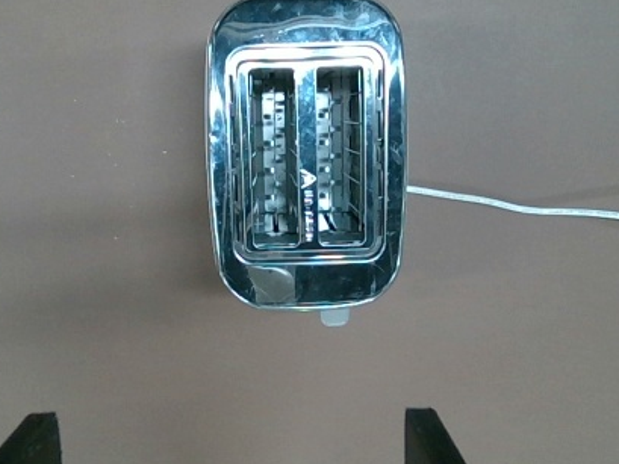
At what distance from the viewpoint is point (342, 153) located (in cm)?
46.9

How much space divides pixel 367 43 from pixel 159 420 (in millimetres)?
487

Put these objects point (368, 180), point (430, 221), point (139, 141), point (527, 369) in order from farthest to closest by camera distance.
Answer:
point (527, 369)
point (430, 221)
point (139, 141)
point (368, 180)

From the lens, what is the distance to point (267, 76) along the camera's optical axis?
45.1cm

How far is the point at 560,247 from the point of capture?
671 millimetres

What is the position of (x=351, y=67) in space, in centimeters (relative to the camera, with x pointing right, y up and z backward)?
(3.2, 12.5, -44.1)

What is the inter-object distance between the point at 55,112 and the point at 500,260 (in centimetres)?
51.3

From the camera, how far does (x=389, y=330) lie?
0.677 metres

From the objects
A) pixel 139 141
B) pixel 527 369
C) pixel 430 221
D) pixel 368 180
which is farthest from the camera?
pixel 527 369

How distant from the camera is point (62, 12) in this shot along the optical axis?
0.584m

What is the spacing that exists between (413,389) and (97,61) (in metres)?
0.508

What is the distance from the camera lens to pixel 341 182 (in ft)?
1.573

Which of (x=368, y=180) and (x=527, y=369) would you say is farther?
(x=527, y=369)

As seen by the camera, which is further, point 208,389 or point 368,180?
point 208,389

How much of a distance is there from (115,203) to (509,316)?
1.506ft

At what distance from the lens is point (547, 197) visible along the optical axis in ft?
2.161

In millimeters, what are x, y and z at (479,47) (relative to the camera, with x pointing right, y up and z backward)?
(179, 196, -623)

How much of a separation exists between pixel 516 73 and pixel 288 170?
31.2 centimetres

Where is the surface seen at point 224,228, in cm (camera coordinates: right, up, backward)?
(-6.7, 0.3, -46.1)

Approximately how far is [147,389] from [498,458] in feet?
1.384

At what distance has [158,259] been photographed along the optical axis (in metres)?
0.642

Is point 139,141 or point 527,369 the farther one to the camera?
point 527,369

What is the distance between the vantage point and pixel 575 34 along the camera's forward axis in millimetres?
627
